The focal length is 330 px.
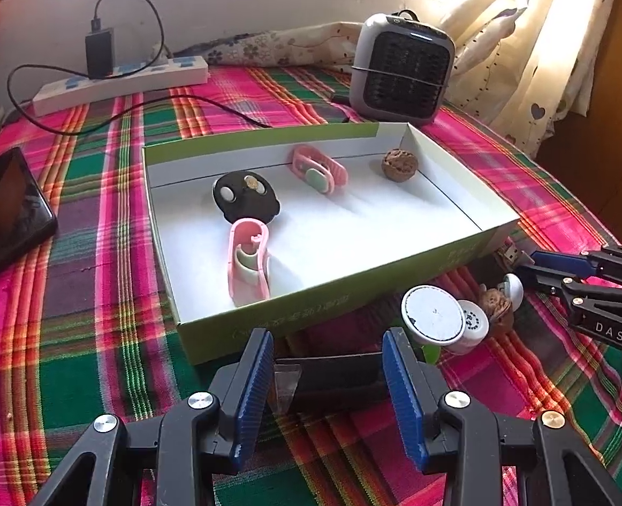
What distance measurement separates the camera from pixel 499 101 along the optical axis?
2.210 ft

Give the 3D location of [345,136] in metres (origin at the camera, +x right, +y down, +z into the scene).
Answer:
(0.029, -0.101, 0.272)

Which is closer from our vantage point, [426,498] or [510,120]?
[426,498]

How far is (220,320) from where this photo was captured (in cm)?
12.3

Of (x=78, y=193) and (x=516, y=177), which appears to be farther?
(x=516, y=177)

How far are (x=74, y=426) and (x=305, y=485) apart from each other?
10.7 centimetres

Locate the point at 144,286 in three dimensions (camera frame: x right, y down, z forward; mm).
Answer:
(-92, 18, 165)

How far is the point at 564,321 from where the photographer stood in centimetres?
19.4

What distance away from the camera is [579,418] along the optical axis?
13.7 cm

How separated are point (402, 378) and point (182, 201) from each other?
0.185 meters

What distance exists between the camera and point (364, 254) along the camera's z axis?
0.208 m

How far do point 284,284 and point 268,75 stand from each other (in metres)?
0.401

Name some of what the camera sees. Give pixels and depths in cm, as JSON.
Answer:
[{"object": "open box", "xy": [482, 247], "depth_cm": 21.0}, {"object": "walnut", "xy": [399, 164], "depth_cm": 26.0}]

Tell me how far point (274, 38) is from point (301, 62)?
0.065 m

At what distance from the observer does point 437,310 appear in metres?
0.147

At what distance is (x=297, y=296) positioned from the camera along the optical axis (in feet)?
0.445

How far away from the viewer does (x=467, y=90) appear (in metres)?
0.709

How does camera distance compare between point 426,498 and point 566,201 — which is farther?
point 566,201
